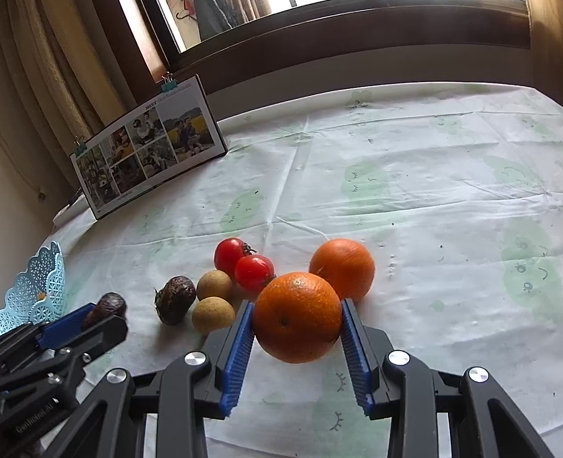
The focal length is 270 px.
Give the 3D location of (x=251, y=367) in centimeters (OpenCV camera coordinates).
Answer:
(-1.9, 8.3, 14.8)

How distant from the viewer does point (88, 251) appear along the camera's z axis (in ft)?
1.174

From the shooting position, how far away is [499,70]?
18.48 inches

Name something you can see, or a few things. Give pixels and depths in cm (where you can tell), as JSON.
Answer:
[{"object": "basket", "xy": [36, 294]}, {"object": "passion fruit", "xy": [109, 304], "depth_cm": 15.0}]

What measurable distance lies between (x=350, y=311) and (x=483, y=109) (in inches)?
14.81

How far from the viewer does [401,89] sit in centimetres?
37.5

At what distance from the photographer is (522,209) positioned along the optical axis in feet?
0.504

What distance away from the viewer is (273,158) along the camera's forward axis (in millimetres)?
342

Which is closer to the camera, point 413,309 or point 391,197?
point 413,309

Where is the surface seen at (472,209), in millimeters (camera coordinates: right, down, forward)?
(148, -16, 174)

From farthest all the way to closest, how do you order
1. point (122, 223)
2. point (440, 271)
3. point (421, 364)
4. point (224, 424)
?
point (122, 223), point (440, 271), point (224, 424), point (421, 364)

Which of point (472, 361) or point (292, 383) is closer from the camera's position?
point (472, 361)

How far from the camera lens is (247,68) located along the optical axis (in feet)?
2.228

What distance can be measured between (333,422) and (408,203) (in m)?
0.171

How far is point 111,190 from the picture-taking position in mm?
428

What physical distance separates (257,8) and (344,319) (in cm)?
234.5

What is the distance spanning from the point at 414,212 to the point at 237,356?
17.2 cm

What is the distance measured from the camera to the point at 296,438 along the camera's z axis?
0.109 metres
